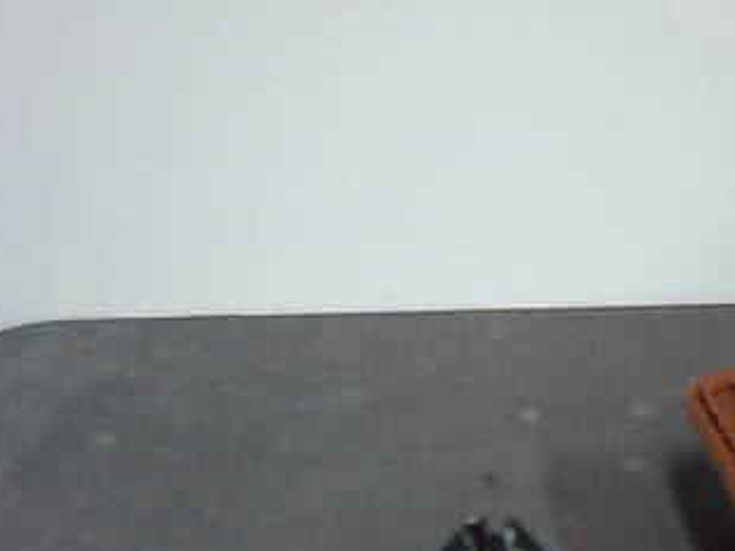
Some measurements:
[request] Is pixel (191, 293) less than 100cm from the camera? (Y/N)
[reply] Y
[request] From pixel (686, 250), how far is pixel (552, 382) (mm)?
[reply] 195mm
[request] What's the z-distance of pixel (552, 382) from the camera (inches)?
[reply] 25.4in
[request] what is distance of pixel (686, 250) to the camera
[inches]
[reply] 30.4in
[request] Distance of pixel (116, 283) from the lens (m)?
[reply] 0.794m
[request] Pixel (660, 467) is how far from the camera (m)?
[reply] 0.531m
